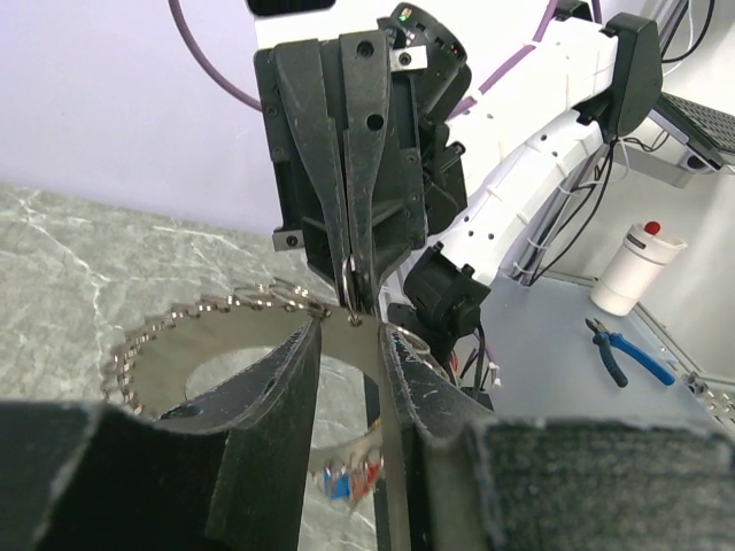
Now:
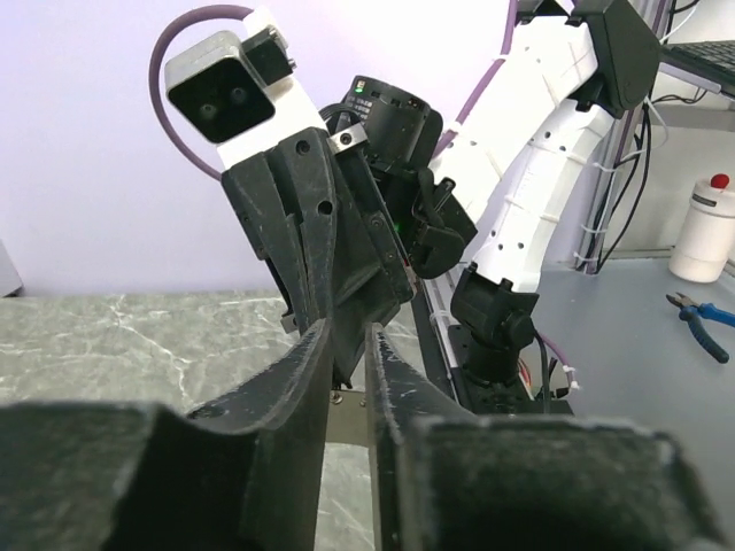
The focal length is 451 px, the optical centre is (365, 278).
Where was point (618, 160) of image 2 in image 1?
[576, 185]
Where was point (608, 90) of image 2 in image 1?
[610, 111]
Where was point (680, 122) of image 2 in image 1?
[636, 165]
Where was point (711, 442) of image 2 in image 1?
hidden
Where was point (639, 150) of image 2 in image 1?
[596, 181]
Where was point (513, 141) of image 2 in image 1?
[519, 129]
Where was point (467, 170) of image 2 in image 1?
[478, 141]
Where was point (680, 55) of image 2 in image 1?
[661, 101]
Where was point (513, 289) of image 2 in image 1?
[474, 277]
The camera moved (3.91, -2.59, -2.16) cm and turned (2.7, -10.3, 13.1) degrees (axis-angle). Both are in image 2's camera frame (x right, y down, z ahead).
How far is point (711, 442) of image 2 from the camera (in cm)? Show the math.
In image 1: hidden, so can't triangulate
Depth by eye ~ 48.1 cm
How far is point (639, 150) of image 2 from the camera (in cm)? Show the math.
In image 1: (596, 181)
Lens distortion: small
Corrected for the turn = (596, 181) rotated by (-2.7, 10.3, -13.1) degrees = (675, 129)
Parallax in x = 675 - 639 = 36 px
Pixels from centre = 675 - 365 = 310 px
Depth = (focal length * move right - pixels from centre * move ahead) / parallax = (451 * 3.91 - 310 * (-2.16)) / 36 = (1763.41 - (-669.6)) / 36 = 2433.01 / 36 = 67.6 cm
